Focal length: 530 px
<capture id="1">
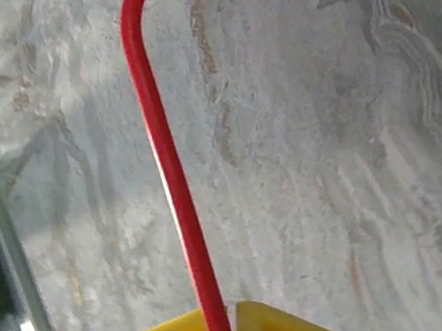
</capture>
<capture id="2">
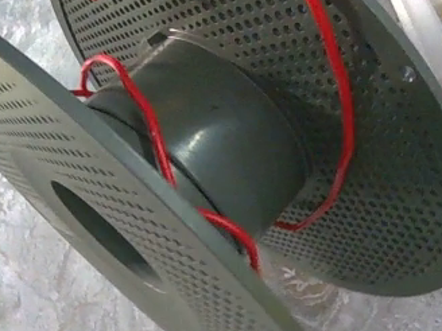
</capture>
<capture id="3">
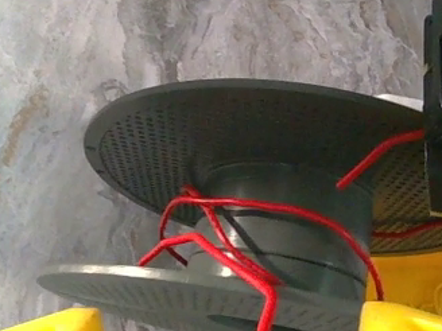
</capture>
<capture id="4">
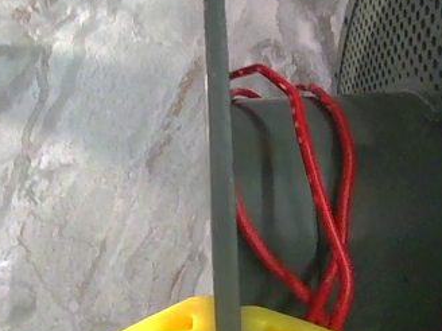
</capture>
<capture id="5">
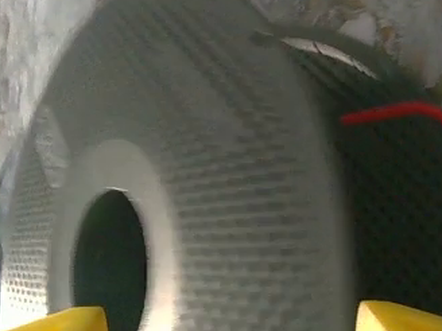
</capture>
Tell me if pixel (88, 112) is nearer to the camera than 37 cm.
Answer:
yes
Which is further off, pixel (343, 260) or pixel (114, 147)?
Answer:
pixel (114, 147)
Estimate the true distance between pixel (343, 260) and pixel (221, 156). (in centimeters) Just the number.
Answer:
4.6
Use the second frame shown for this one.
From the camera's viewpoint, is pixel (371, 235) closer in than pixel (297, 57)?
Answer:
no
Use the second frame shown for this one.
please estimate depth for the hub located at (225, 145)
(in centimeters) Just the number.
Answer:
15.9
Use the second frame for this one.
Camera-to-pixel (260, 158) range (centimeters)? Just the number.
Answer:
16.4
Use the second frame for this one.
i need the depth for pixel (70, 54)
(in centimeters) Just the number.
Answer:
49.2
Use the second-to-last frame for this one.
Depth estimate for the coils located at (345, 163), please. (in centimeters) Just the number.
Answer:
14.6
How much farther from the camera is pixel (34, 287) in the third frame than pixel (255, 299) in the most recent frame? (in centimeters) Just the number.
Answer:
22.5
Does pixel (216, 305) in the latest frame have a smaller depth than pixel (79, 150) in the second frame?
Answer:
no
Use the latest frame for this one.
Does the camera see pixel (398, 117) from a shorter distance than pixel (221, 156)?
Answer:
no
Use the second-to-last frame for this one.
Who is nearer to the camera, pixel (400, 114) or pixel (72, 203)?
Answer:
pixel (400, 114)
